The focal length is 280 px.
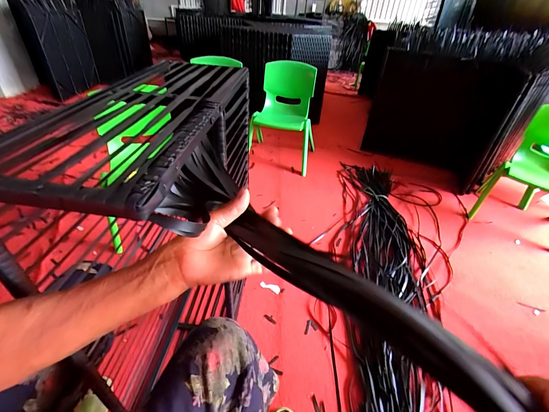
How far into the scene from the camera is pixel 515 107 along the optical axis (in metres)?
1.247

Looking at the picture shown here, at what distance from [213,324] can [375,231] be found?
0.955 m

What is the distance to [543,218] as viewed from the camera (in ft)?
4.547

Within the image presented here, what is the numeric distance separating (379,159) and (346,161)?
0.205 metres

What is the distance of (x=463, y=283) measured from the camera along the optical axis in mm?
1016

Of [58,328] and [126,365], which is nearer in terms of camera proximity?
[58,328]

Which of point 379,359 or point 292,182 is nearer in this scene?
point 379,359

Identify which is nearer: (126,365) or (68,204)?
(68,204)

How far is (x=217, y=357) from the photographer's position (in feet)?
1.166

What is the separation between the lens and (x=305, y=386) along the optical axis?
2.384 feet

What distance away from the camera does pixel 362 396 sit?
2.316 feet

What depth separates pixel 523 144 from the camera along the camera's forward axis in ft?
4.446

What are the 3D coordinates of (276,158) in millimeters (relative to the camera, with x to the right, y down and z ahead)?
(12, -291, 1718)

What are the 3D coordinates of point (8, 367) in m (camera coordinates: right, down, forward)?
(-0.225, 0.136, 0.236)

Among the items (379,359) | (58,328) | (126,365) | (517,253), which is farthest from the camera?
(517,253)

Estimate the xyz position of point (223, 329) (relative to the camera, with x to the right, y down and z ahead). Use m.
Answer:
(-0.070, 0.170, 0.386)

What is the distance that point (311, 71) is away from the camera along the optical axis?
148.6 centimetres

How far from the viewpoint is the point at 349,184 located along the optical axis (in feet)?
4.983

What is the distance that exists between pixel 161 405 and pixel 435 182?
1.656 meters

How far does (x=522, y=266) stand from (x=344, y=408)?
0.945m

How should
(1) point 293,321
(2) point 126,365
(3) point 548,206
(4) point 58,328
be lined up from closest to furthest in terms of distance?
(4) point 58,328 → (2) point 126,365 → (1) point 293,321 → (3) point 548,206

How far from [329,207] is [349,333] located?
2.308ft

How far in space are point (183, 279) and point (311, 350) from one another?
2.178 feet
